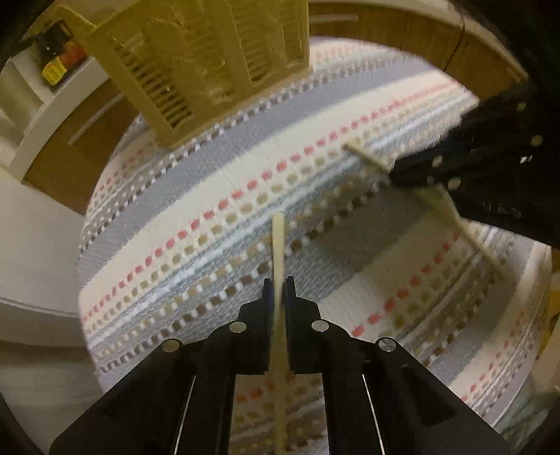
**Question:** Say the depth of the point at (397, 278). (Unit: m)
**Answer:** 0.122 m

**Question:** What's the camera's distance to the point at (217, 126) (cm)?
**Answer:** 17.3 cm

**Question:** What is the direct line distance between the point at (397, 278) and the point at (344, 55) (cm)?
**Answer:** 27.1 cm

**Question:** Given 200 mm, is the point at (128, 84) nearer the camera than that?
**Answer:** yes

